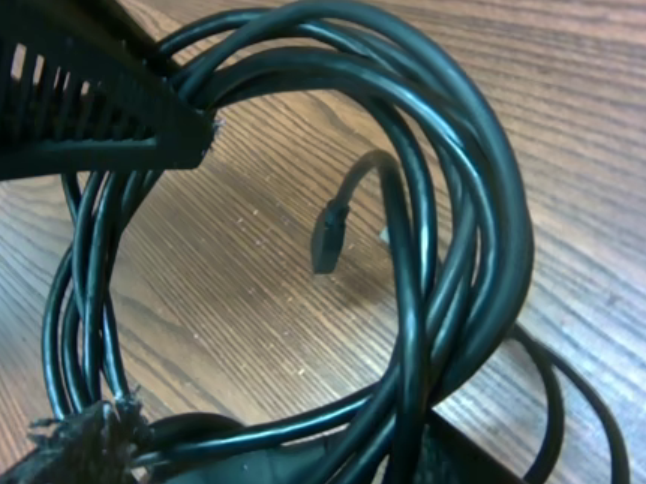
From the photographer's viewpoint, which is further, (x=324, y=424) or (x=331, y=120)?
(x=331, y=120)

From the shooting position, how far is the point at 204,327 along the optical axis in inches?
10.81

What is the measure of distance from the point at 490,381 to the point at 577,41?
176 mm

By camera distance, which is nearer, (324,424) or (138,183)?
(324,424)

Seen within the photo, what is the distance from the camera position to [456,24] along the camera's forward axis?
288 millimetres

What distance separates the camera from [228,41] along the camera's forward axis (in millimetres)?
118

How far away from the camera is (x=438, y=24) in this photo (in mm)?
293

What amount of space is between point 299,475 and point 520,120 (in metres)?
0.22

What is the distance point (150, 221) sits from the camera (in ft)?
1.04

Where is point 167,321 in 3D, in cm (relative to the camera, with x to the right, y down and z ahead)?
(-9.4, 4.8, 28.5)

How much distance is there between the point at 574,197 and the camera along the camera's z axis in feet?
0.76

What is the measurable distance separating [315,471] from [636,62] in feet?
0.82

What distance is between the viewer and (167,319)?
0.29 meters

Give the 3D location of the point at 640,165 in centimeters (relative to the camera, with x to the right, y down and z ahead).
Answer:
(13.8, -3.3, 22.8)

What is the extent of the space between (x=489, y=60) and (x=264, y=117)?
0.441 feet

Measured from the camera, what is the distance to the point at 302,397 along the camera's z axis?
24.1cm

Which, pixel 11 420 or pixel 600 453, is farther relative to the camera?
pixel 11 420

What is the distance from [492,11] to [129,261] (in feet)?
0.87

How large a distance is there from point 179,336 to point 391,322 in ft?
0.41

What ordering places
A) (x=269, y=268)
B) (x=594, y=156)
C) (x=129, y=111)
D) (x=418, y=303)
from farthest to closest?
(x=269, y=268), (x=594, y=156), (x=129, y=111), (x=418, y=303)

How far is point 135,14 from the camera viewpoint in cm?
40.8

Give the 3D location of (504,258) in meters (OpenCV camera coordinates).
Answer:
(0.032, 0.003, 0.090)

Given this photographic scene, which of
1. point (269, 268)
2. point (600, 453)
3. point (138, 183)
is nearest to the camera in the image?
point (138, 183)
